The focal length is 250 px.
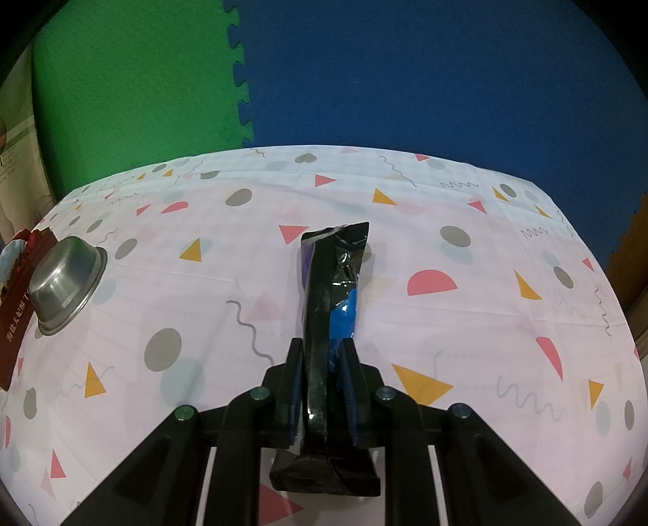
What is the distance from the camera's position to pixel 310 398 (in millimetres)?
93

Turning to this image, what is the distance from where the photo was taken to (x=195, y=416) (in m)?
0.063

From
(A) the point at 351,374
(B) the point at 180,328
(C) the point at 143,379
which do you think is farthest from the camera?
(B) the point at 180,328

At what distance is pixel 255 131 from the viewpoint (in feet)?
1.191

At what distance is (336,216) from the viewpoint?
0.222m

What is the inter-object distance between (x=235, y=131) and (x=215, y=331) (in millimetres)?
377

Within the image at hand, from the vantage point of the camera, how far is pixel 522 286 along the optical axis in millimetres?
160

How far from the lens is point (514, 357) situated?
120 millimetres

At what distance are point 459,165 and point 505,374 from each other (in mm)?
330

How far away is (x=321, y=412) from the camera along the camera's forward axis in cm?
8.9

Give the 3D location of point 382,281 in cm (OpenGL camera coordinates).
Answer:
(4.3, -0.1, -16.7)

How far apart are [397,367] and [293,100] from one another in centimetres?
38.9

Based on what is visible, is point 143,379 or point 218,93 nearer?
point 143,379

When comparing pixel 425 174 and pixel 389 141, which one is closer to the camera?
pixel 425 174

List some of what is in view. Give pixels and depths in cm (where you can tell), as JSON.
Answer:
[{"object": "pink patterned cloth", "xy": [405, 227], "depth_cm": 21.1}, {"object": "dark red box", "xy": [16, 336]}]

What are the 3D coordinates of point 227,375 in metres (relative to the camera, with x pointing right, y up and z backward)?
(-0.051, -0.053, -0.125)

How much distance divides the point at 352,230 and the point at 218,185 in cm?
21.7

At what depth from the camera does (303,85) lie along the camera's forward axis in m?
0.296
